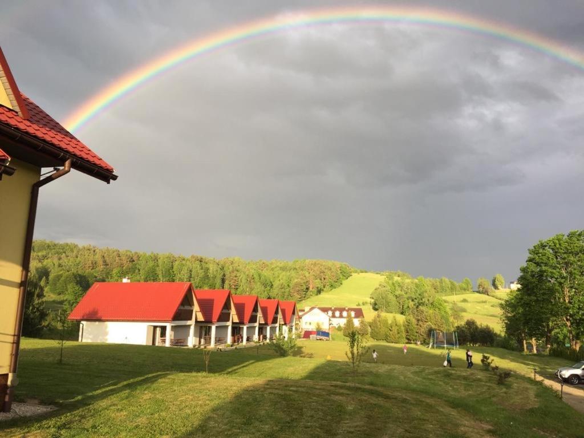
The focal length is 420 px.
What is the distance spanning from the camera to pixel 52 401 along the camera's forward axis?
1029 centimetres

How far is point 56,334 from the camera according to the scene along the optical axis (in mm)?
44656

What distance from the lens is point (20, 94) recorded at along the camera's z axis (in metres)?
9.17

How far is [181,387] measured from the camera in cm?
1394

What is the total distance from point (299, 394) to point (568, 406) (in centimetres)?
1607

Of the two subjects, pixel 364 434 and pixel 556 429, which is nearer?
pixel 364 434

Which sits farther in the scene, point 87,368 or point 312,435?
point 87,368

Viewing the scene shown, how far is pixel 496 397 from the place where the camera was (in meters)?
21.8

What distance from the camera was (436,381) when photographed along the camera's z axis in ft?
81.2

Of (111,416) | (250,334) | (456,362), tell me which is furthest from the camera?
(250,334)

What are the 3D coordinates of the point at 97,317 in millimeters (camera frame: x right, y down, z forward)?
(-20581, 10456, 44156)

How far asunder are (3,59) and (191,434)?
8691 millimetres

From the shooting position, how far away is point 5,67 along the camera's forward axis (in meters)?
8.67

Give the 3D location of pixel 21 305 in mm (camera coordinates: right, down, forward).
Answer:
(-5700, 1836, 8820)

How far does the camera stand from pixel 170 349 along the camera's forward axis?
3447 cm

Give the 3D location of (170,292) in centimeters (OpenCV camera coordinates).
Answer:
(-1334, 807, 4600)

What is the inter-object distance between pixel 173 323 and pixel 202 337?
9.44 m

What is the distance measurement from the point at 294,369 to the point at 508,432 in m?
15.0

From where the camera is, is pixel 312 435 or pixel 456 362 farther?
pixel 456 362

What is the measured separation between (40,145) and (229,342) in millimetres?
50181

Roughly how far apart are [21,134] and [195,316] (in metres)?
42.8

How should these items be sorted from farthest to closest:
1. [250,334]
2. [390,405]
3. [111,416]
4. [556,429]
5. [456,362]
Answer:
1. [250,334]
2. [456,362]
3. [556,429]
4. [390,405]
5. [111,416]

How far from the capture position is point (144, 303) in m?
45.0
